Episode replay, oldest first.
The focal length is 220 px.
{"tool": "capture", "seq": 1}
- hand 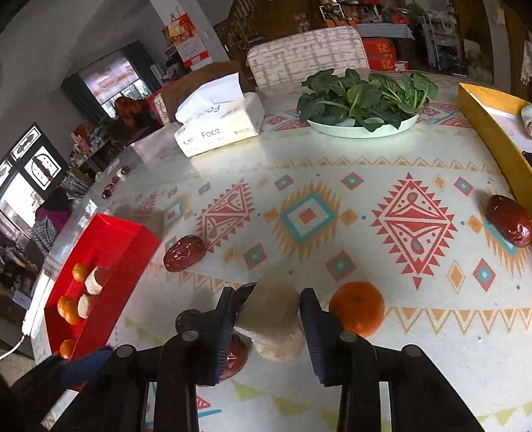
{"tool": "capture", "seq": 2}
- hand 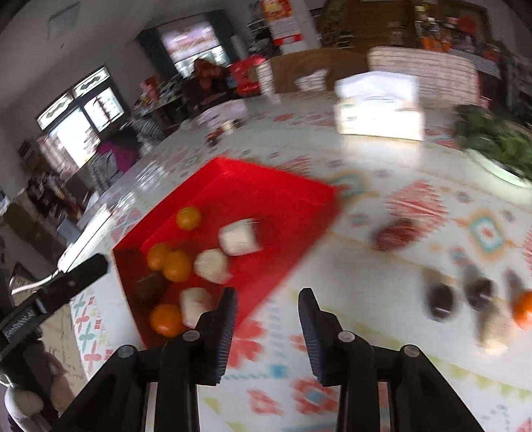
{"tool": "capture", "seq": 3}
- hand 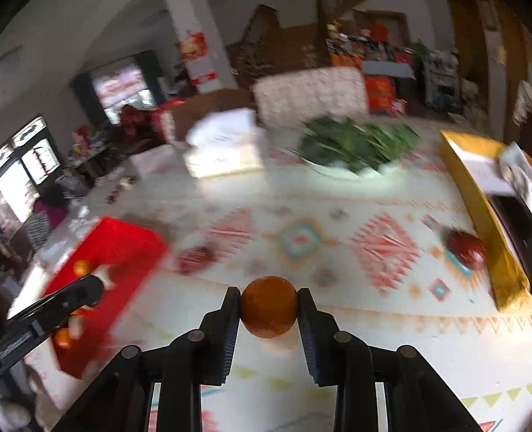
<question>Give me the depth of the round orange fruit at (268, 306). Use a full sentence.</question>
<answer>The round orange fruit at (268, 306) appears at a camera distance of 10.6 cm.</answer>
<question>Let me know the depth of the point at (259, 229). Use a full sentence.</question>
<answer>The camera is separated from the point at (259, 229) by 26.3 cm.</answer>
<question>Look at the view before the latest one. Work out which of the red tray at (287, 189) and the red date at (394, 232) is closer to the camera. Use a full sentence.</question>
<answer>Of the red tray at (287, 189) and the red date at (394, 232), the one in front from the camera's view is the red date.</answer>
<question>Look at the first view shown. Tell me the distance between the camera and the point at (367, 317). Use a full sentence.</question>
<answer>From the lens, the point at (367, 317) is about 9.5 cm away.</answer>
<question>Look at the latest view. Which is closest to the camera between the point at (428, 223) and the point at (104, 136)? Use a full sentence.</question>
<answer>Out of the point at (428, 223) and the point at (104, 136), closest to the camera is the point at (428, 223).</answer>
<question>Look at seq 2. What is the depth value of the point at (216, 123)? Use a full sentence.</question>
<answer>The point at (216, 123) sits 65.6 cm from the camera.</answer>
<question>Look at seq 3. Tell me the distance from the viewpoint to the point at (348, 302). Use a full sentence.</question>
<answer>Looking through the camera, the point at (348, 302) is about 16.6 cm away.</answer>
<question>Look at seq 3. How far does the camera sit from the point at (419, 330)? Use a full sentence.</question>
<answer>The camera sees the point at (419, 330) at a depth of 12.6 cm.</answer>
